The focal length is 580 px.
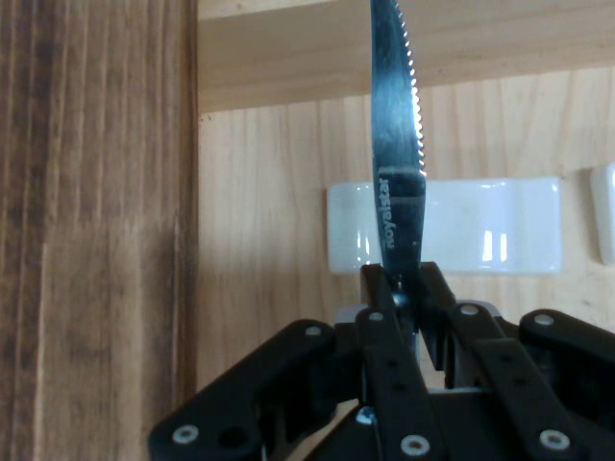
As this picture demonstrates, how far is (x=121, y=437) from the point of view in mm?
181

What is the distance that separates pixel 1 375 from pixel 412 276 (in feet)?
0.46

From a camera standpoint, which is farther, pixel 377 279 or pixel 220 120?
pixel 220 120

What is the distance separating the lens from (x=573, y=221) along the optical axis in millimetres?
264

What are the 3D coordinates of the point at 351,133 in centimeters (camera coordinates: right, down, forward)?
(2.2, -4.9, 29.6)

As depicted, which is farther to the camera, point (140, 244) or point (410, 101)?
point (140, 244)

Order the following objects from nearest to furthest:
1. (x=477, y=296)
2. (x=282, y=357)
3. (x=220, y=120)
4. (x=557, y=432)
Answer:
(x=557, y=432), (x=282, y=357), (x=477, y=296), (x=220, y=120)

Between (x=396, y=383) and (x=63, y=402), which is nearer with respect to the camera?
(x=396, y=383)

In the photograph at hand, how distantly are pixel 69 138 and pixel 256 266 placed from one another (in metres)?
0.12

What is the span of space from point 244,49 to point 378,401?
0.18 metres

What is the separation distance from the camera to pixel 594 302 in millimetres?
257

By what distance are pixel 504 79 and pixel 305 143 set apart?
101mm

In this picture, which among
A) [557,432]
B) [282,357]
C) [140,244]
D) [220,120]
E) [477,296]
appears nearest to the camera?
[557,432]

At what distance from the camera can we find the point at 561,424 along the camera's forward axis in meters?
0.10

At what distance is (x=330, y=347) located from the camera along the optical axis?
13.9 cm

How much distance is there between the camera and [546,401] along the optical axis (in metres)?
0.10

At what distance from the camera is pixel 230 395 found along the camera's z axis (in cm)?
11.7

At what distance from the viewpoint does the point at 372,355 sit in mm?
123

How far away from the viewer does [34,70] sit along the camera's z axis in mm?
214

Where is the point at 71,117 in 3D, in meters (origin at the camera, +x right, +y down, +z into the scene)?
(-0.083, -0.040, 0.207)

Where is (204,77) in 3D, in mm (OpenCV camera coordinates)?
(-49, -72, 273)
